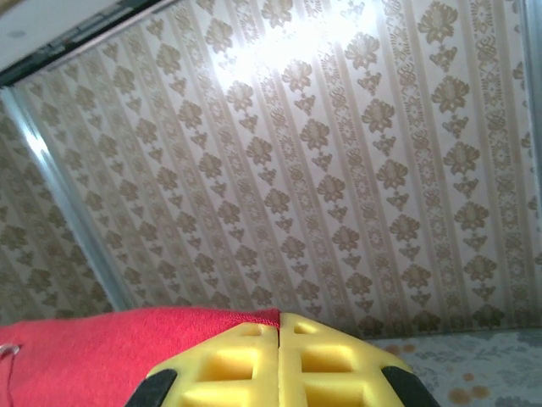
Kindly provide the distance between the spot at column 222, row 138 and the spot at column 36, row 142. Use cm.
approx. 56.8 cm
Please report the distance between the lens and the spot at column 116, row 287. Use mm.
approx. 1093 mm
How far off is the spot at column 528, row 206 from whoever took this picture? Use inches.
approx. 27.0 in
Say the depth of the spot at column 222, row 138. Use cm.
approx. 81.7 cm
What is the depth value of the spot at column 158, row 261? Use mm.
approx. 1027 mm
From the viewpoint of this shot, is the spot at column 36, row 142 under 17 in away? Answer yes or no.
no
